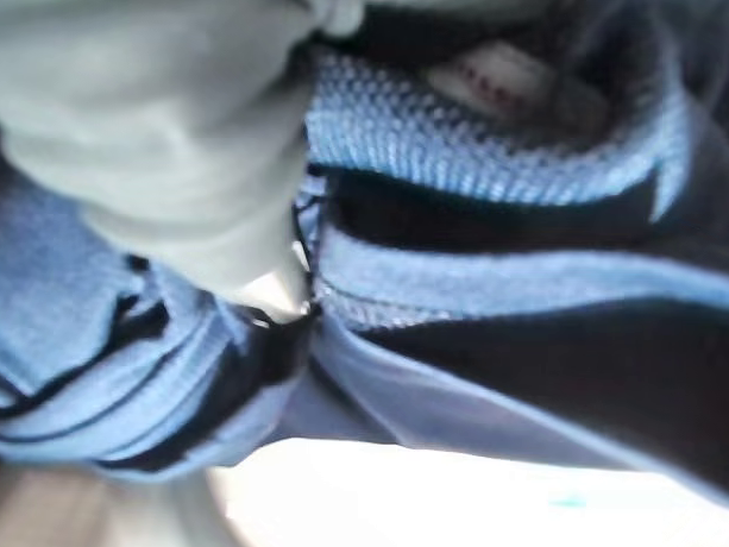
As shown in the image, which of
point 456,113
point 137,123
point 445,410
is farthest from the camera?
point 445,410

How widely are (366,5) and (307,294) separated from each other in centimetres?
5.8

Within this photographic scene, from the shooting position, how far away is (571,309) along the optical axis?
0.300 feet

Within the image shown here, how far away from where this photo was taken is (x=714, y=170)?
0.360 ft

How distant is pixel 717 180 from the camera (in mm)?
108

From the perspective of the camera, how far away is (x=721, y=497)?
0.085 meters

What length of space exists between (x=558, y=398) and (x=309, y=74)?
0.087 metres

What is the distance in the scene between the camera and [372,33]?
0.248 ft

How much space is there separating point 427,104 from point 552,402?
2.83 inches

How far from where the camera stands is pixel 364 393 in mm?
114

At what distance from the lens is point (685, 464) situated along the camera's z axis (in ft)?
0.280

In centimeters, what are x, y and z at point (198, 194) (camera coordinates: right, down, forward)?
(-2.7, -1.3, 6.0)

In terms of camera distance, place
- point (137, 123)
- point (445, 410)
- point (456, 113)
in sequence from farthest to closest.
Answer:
point (445, 410), point (456, 113), point (137, 123)

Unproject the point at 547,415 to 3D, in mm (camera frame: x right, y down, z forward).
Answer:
(43, 33, 90)

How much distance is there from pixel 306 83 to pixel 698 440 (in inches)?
4.40

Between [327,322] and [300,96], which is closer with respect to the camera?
[300,96]

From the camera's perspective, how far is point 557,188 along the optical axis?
74 millimetres

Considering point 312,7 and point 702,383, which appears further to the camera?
point 702,383

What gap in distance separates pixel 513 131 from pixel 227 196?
0.180 feet

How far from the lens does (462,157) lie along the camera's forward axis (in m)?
0.073

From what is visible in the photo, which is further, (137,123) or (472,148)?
(472,148)

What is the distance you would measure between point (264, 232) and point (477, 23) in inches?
2.35

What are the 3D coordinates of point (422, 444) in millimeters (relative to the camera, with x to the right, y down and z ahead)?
(19, 56, 122)
